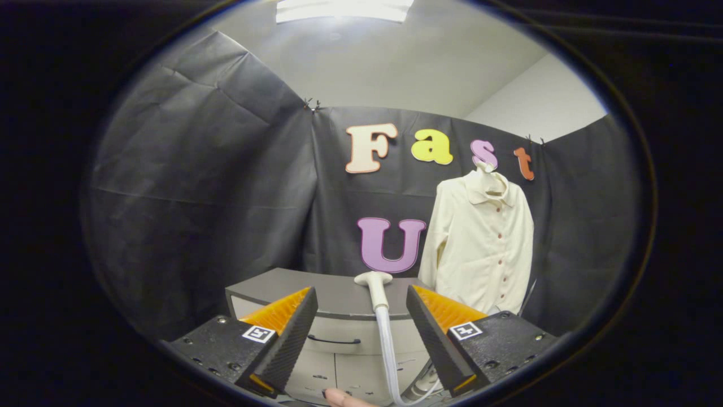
Q: Relative to the cabinet at (339, 297), how far back does the spot at (453, 223) sit? Measure in inches. No need to be exact.
A: 4
Q: Estimate, in the real 3D scene, the distance from the shirt at (480, 249) to the cabinet at (339, 297). Measure in inches. No need to be exact.
A: 17
Q: From where the camera stands, is the spot at (502, 133) or the shirt at (480, 249) closer?
A: shirt at (480, 249)
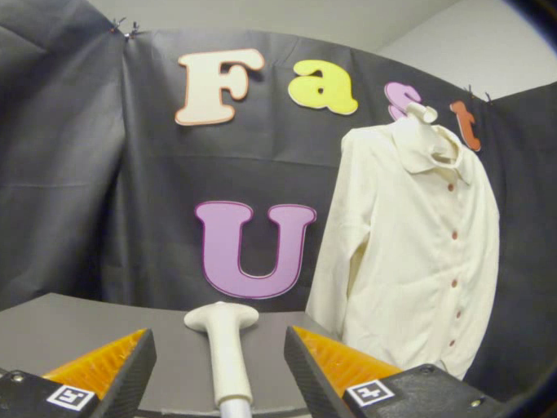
Q: Relative to the spot at (425, 181), how far back does the spot at (332, 66) sit? Measure in inches. No need to be exact.
A: 16
Q: Estimate, in the real 3D scene, the distance from the spot at (331, 54) to the shirt at (415, 242). Measure in inches. No need to be exact.
A: 34
Q: From where the camera stands, is the spot at (53, 176) or the spot at (131, 33) closer?
A: spot at (53, 176)
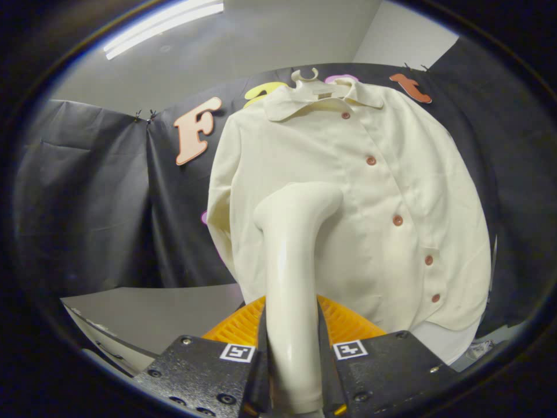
Q: Relative to the cream button-up shirt at (378, 197), how far back does the spot at (184, 201) sit? Measure in inches. No need to be exact.
A: 18
Q: Estimate, in the real 3D scene, the distance from the cream button-up shirt at (378, 197) to the spot at (184, 201). Measure in inches. No need to be exact.
A: 27
Q: From where the camera stands, is the spot at (358, 115) or the spot at (137, 189) closer?
A: spot at (358, 115)
